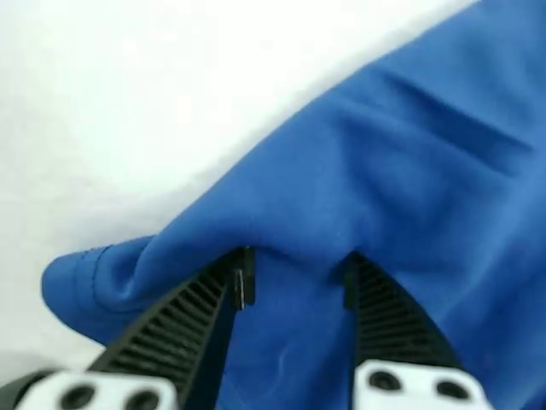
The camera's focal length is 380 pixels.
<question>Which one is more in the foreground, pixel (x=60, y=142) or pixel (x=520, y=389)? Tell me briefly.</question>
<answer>Should be pixel (x=60, y=142).</answer>
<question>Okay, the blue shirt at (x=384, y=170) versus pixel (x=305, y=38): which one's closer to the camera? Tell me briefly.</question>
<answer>Pixel (x=305, y=38), by the look of it.</answer>
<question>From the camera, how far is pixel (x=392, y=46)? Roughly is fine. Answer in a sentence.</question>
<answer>The depth is 0.10 m.</answer>
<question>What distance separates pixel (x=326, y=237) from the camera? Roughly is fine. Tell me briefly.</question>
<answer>Around 0.12 m.</answer>
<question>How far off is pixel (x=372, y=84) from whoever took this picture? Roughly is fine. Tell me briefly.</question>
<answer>Roughly 0.11 m.</answer>
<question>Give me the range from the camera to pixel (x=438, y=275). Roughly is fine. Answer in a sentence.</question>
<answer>I'd say 0.13 m.</answer>
